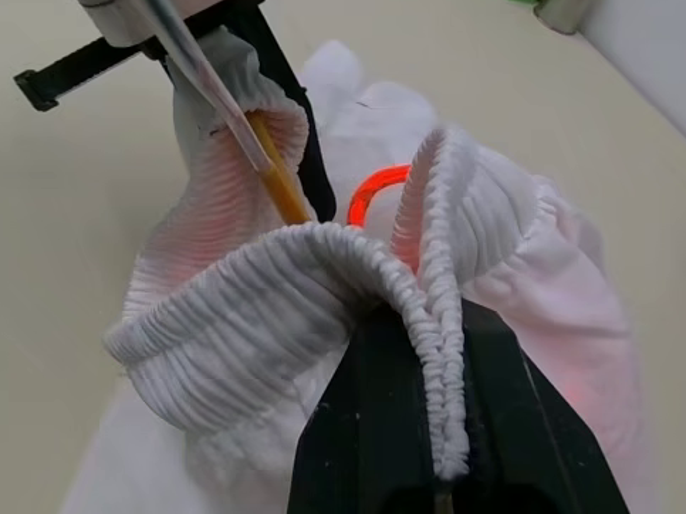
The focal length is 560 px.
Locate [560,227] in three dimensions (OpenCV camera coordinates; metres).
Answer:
(0.051, -0.007, 0.128)

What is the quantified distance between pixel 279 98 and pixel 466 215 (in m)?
0.098

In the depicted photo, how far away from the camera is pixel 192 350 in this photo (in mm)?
96

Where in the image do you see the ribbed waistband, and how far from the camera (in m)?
(289, 281), 0.084 m

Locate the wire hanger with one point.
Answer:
[279,181]

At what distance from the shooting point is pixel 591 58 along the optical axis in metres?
0.635

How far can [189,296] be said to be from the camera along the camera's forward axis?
92 mm

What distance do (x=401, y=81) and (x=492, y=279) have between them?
14.28 inches

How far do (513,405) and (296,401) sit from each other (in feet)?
0.147

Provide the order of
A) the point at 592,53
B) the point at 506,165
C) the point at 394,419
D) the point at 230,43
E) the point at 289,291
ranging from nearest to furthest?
the point at 394,419
the point at 289,291
the point at 506,165
the point at 230,43
the point at 592,53

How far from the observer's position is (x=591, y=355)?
12.6 centimetres

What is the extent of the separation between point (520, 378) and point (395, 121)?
1.078 ft

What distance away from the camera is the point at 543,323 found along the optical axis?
0.389 feet

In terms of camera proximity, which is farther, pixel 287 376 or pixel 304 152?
pixel 304 152

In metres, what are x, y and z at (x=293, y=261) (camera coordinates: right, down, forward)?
(-0.007, 0.001, 0.083)

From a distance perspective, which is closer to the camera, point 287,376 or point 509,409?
point 509,409

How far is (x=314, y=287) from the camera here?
0.275 feet

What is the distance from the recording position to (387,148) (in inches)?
13.89

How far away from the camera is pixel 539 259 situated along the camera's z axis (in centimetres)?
11.7
